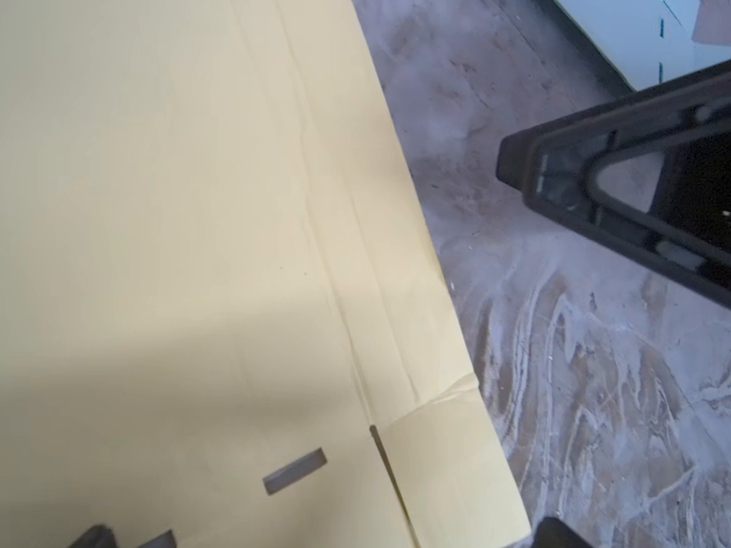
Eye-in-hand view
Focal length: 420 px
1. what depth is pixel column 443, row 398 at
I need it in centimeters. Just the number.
15.6
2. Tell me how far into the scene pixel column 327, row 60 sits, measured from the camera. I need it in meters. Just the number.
0.162
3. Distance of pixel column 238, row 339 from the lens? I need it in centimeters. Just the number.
11.9
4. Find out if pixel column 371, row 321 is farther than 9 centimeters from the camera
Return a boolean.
true
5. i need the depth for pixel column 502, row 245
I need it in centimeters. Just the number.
19.5
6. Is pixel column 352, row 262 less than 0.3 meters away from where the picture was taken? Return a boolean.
true
